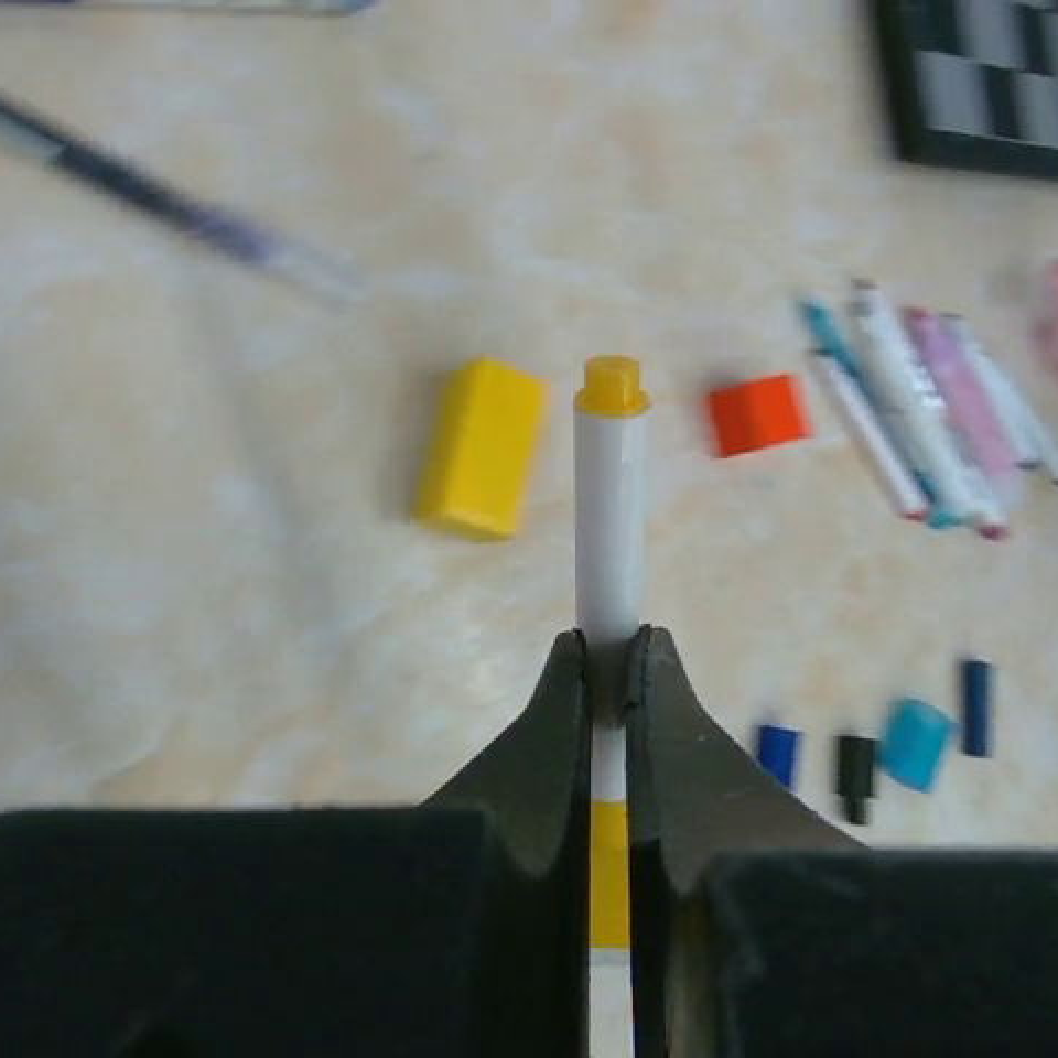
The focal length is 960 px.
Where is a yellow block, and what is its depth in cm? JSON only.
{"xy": [481, 448], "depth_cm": 27.9}
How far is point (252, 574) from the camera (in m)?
0.27
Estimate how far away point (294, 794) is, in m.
0.27
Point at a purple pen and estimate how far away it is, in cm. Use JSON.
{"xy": [69, 155], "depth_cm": 24.9}
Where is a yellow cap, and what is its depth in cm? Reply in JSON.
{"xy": [613, 386], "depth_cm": 11.9}
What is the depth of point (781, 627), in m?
0.37
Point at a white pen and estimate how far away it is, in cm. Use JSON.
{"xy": [609, 519], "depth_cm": 12.6}
